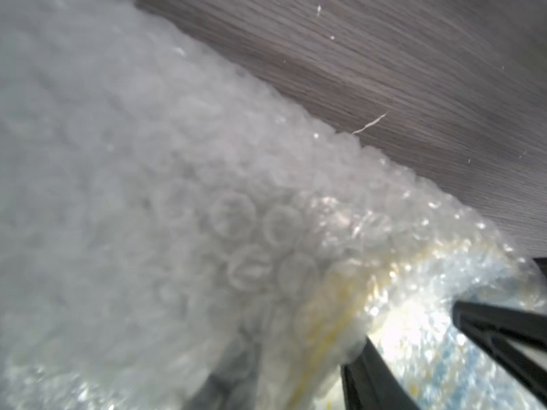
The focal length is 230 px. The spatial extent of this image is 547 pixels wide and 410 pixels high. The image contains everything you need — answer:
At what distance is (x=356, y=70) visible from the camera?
10.8 cm

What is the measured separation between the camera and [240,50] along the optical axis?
94mm

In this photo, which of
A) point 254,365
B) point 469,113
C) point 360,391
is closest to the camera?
point 360,391

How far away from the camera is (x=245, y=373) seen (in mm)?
75

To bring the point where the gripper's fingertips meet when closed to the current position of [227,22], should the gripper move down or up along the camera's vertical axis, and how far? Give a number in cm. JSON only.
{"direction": "up", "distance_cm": 11.6}

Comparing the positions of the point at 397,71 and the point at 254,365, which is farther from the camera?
the point at 397,71

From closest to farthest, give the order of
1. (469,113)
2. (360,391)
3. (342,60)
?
(360,391), (342,60), (469,113)

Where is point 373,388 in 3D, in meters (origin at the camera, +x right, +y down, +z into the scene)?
(0.026, 0.045, 0.059)

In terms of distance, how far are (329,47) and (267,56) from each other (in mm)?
31

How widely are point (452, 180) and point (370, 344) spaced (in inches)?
4.65

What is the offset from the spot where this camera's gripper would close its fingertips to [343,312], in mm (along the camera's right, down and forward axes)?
(17, -11, -12)

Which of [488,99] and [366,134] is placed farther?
[488,99]

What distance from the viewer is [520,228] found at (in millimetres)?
162

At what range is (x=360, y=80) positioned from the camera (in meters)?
0.110

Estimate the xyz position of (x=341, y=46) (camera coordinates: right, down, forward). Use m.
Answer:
(0.032, -0.071, 0.104)

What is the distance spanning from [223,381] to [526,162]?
23.3 centimetres

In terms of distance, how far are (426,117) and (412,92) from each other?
0.017 m

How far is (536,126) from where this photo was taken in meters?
0.152

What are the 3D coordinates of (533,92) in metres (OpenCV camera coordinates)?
(0.187, -0.076, 0.146)

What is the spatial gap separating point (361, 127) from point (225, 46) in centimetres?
7.2

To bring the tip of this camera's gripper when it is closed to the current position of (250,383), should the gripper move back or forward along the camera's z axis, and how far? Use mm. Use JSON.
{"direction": "back", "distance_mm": 19}

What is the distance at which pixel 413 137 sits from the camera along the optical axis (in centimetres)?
12.3

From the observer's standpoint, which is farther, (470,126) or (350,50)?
(470,126)

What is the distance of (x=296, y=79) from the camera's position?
101mm

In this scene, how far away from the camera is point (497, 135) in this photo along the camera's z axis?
14.2 centimetres

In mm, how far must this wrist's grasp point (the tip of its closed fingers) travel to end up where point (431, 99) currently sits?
137

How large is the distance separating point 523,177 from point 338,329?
0.629 feet
